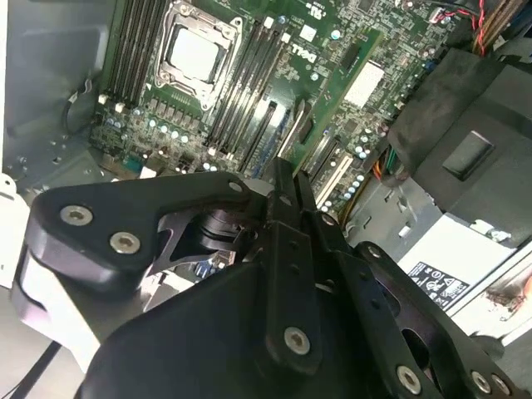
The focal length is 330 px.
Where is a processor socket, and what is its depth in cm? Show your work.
Position in the image: (198, 49)
Edges: (160, 45), (231, 66)
Apparent size = sqrt((231 - 160)^2 + (66 - 45)^2) = 74 px
Physical size ≈ 7.6 cm
Distance = focal length * physical size / apparent size = 330 * 7.6 / 74 = 33.9 cm
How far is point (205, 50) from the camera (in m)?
0.34
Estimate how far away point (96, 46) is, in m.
0.34
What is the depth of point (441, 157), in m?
0.24
